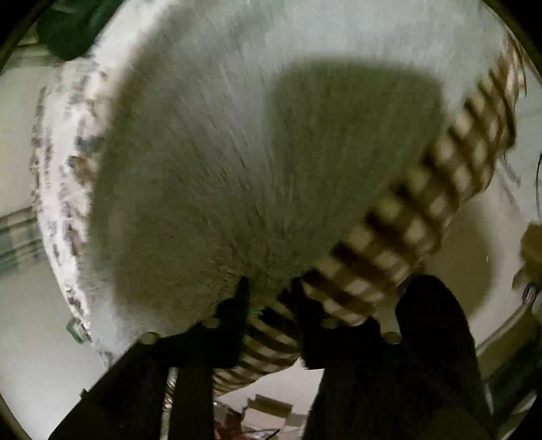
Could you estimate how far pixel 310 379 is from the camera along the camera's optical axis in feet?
2.08

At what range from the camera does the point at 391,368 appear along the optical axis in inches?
1.96

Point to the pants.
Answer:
(391, 240)

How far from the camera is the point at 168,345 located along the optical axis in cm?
6.4

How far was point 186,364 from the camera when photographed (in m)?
0.06

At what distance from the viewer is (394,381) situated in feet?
0.15

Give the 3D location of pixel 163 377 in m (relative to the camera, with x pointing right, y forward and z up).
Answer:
(-0.039, 0.055, -0.055)

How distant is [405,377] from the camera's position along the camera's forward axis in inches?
1.75

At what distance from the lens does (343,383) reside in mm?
50

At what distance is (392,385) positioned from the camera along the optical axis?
0.04m
